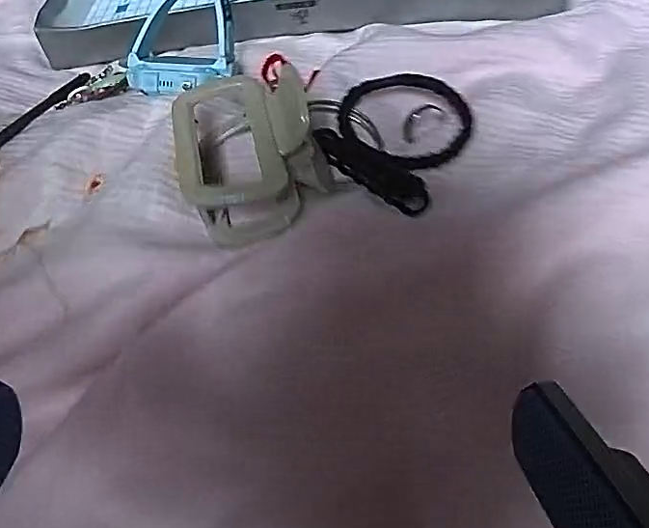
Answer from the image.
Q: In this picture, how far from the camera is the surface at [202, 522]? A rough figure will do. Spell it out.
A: Sixteen centimetres
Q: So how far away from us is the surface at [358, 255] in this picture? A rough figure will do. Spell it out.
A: Twenty centimetres
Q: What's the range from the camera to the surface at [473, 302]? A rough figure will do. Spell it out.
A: Nineteen centimetres
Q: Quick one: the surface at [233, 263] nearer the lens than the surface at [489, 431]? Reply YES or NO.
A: NO
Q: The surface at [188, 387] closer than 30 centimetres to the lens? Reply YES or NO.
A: YES
